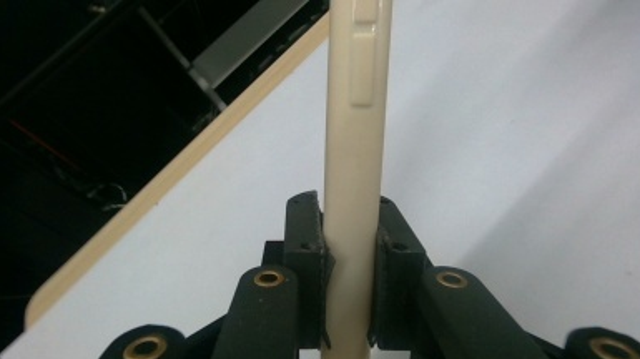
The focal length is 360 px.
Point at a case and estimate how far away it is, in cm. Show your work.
Position in the image: (356, 150)
Edge pixels: (324, 198), (378, 200)
Span in the image = √((378 − 324)² + (200 − 198)²) = 54 px
Physical span ≈ 1.2 cm
Depth = focal length × physical span ÷ span in the image = 360 × 1.2 ÷ 54 = 8.0 cm
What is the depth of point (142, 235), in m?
0.354
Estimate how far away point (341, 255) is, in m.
0.085
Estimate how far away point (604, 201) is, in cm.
17.1
